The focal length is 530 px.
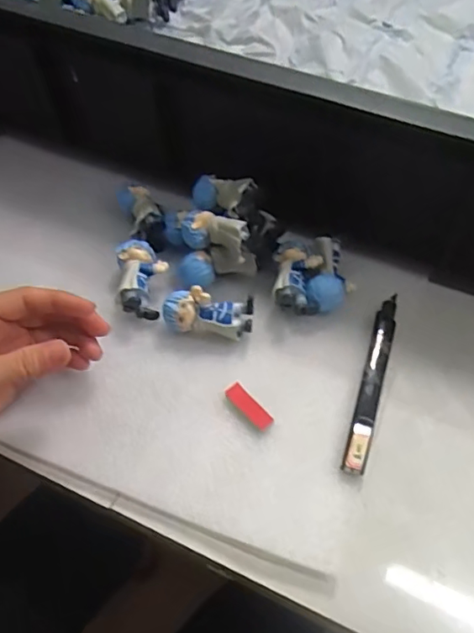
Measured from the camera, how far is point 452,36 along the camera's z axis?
1.608ft

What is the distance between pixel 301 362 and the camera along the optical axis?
370 millimetres

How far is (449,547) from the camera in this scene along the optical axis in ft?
0.970

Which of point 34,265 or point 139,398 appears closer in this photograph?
point 139,398

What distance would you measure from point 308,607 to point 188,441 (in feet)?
0.396

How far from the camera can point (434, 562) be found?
0.290 metres

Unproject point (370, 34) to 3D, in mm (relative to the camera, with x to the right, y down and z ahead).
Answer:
(112, -233, 461)

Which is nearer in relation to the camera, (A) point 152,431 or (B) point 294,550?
(B) point 294,550

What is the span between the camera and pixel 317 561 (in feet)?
0.942

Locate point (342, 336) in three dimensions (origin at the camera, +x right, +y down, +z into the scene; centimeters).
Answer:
(7.6, 1.5, 37.9)

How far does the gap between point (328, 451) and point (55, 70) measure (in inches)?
14.35

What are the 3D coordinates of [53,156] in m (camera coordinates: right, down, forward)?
(-0.165, -0.142, 0.511)

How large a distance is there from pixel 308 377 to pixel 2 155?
1.175 ft

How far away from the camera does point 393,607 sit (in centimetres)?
27.7

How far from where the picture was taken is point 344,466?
318mm

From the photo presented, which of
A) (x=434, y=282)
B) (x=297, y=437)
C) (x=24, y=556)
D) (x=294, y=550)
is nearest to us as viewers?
(x=294, y=550)

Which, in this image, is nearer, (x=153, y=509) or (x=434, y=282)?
(x=153, y=509)

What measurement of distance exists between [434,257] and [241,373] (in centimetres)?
17.2

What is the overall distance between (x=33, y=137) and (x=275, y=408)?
0.357m

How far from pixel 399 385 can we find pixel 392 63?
0.266 metres

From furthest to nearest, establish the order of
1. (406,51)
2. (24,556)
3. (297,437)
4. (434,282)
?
(24,556) → (406,51) → (434,282) → (297,437)

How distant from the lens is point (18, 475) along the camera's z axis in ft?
3.520

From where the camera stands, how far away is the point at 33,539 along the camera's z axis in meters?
0.571
